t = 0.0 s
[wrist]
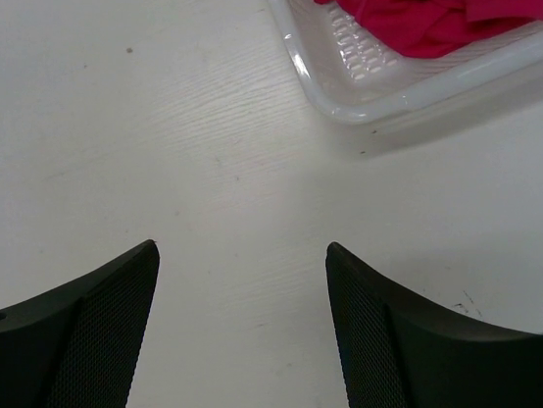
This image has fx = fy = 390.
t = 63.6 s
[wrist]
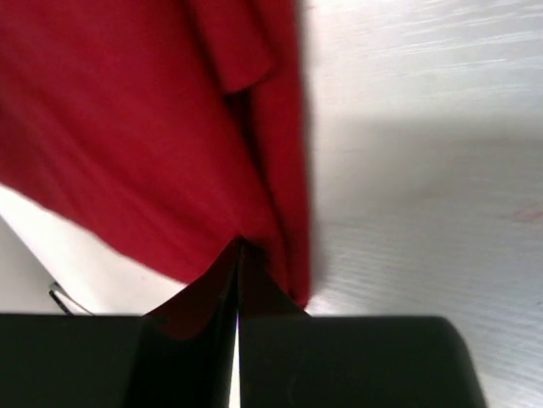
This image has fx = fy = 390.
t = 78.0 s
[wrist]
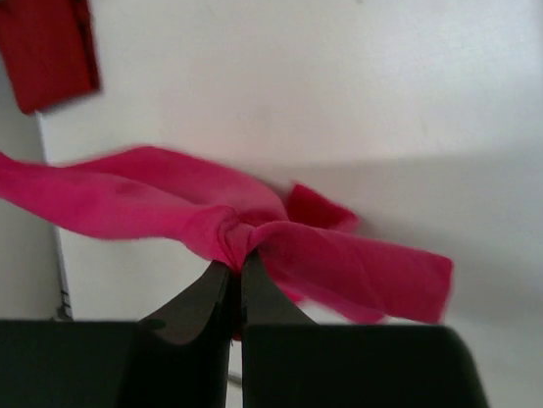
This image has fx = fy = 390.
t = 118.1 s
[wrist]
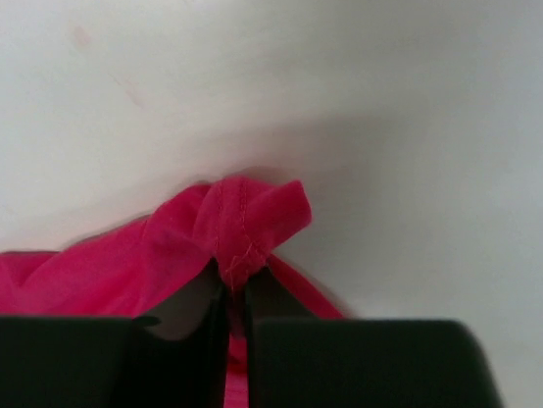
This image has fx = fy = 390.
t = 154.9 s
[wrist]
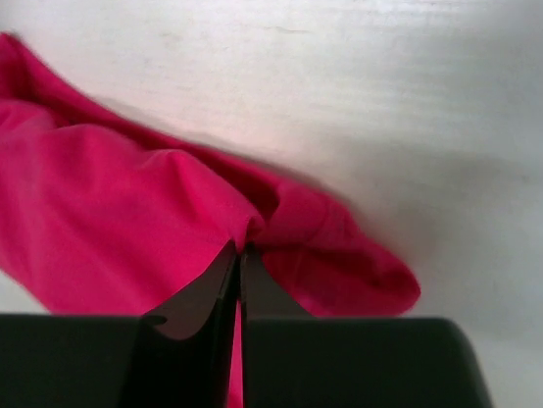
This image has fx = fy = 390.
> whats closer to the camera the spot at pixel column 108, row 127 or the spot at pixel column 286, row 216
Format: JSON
{"result": "spot at pixel column 286, row 216"}
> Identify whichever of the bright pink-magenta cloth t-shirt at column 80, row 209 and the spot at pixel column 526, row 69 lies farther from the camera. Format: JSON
{"result": "bright pink-magenta cloth t-shirt at column 80, row 209"}
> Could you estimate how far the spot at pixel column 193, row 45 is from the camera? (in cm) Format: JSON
{"result_cm": 14.9}
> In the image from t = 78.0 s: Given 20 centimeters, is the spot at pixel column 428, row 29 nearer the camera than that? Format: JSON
{"result": false}
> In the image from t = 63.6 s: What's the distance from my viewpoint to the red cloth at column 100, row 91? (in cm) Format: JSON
{"result_cm": 14.6}
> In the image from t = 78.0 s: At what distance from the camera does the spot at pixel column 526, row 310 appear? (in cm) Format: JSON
{"result_cm": 36.7}
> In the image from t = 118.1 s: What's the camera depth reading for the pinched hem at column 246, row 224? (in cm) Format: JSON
{"result_cm": 12.0}
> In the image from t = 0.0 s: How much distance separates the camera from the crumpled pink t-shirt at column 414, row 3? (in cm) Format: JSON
{"result_cm": 31.9}
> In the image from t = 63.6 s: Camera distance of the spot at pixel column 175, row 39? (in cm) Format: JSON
{"result_cm": 10.4}
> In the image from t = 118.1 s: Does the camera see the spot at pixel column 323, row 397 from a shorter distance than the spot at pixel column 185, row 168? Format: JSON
{"result": true}
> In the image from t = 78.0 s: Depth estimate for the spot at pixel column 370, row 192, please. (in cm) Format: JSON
{"result_cm": 43.2}
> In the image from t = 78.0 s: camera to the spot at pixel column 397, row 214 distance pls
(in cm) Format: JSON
{"result_cm": 41.9}
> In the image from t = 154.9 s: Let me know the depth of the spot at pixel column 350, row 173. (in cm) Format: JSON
{"result_cm": 14.4}
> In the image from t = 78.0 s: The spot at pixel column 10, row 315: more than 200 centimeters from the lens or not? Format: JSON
{"result": false}
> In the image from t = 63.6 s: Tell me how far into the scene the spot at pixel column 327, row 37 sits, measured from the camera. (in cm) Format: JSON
{"result_cm": 7.9}
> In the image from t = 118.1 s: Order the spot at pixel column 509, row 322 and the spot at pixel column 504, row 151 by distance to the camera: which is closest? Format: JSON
{"result": "spot at pixel column 504, row 151"}
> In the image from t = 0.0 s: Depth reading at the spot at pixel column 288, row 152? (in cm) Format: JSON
{"result_cm": 38.9}
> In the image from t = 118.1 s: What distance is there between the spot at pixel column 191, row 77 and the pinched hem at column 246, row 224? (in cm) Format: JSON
{"result_cm": 4.6}
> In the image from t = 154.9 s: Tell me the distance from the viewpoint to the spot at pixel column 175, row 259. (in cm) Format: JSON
{"result_cm": 17.9}
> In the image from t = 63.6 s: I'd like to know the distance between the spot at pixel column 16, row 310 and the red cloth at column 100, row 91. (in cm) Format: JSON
{"result_cm": 77.9}
